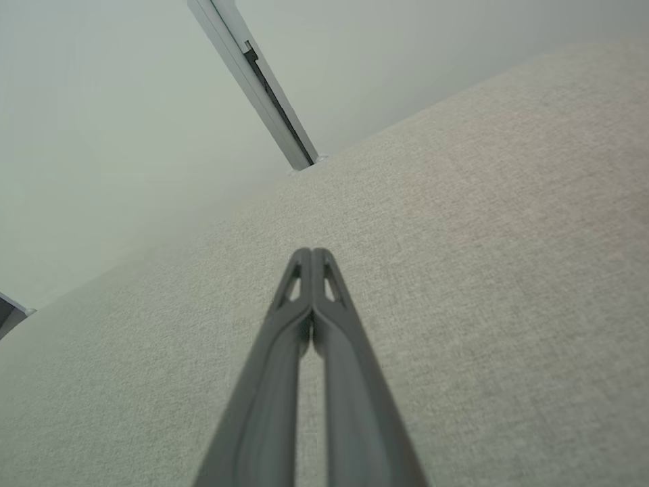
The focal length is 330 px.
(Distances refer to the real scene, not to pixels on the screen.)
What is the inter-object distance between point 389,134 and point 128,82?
0.521m

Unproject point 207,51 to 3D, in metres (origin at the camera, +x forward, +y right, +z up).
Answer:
(0.584, -0.211, 0.345)

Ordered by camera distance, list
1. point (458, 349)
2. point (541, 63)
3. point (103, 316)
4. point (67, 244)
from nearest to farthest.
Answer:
point (458, 349) < point (541, 63) < point (103, 316) < point (67, 244)

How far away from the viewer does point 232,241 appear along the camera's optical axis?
358 millimetres

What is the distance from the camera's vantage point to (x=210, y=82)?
61.6 centimetres

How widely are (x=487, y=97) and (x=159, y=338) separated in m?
0.390

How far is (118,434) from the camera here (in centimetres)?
23.2

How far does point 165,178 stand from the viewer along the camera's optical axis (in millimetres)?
728

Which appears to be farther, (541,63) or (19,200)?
(19,200)

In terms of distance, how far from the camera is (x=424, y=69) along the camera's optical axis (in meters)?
0.624

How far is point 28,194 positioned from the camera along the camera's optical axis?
72.3 centimetres

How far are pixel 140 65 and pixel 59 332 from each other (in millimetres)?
472

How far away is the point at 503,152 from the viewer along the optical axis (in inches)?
10.02

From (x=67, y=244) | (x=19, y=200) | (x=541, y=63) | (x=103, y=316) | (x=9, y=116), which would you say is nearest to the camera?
(x=541, y=63)

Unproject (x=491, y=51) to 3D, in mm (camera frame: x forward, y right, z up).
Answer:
(605, 307, 354)

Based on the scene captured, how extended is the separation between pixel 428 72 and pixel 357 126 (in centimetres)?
16.6

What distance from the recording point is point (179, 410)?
0.725 feet

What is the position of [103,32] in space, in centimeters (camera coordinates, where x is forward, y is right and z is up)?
(54.8, -38.2, 36.6)

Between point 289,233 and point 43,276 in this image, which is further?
point 43,276

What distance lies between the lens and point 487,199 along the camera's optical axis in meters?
0.228

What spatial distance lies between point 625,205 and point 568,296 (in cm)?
6.8

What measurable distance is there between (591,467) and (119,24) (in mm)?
769

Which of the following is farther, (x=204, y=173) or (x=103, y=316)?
(x=204, y=173)
